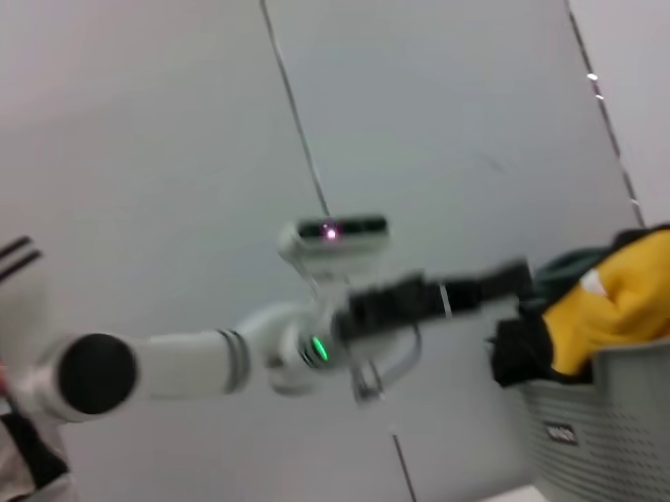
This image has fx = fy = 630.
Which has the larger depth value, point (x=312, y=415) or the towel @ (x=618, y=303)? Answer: point (x=312, y=415)
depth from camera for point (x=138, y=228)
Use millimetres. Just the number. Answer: 808
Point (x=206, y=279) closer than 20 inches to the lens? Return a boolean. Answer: false
